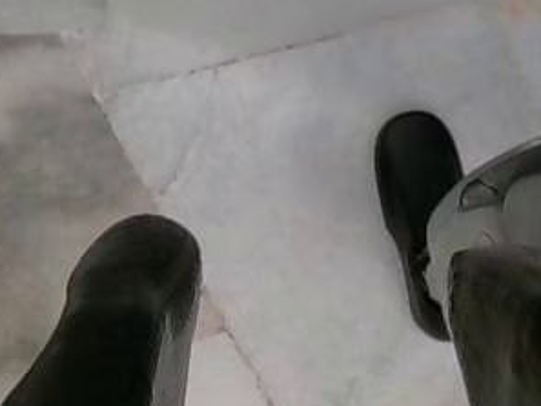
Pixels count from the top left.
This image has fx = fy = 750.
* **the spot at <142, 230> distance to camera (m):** 0.097
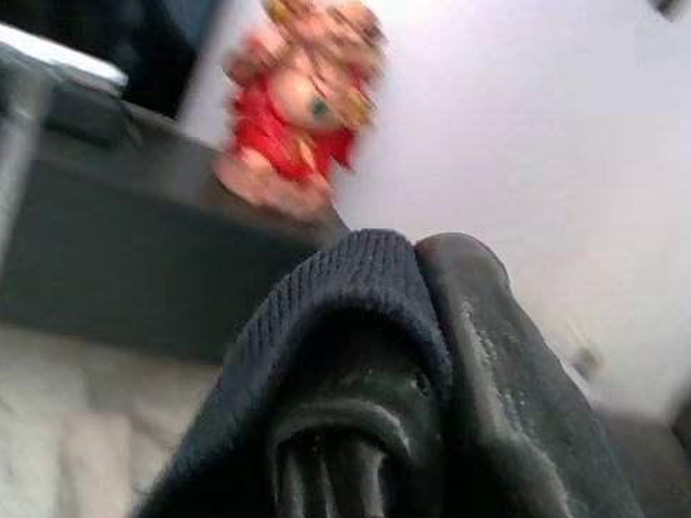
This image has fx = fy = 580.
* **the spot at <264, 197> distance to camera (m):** 1.117
